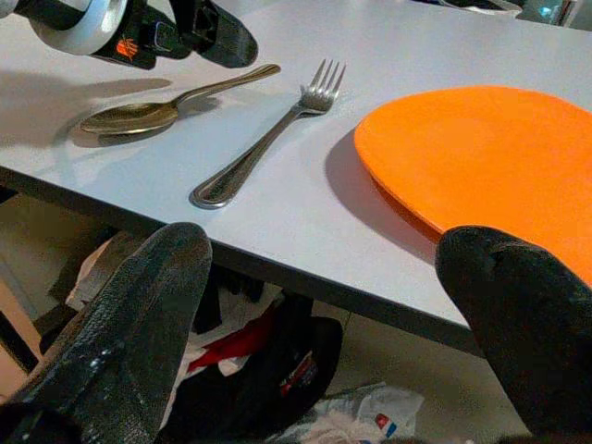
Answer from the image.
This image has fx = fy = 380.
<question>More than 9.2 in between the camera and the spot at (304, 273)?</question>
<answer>No.</answer>
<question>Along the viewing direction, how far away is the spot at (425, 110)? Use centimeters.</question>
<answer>28</answer>
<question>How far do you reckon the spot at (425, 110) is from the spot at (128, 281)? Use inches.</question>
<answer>10</answer>
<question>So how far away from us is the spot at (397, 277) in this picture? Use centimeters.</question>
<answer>17</answer>
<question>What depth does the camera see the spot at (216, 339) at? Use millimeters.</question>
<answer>677</answer>
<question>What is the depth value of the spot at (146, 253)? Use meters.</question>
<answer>0.08</answer>
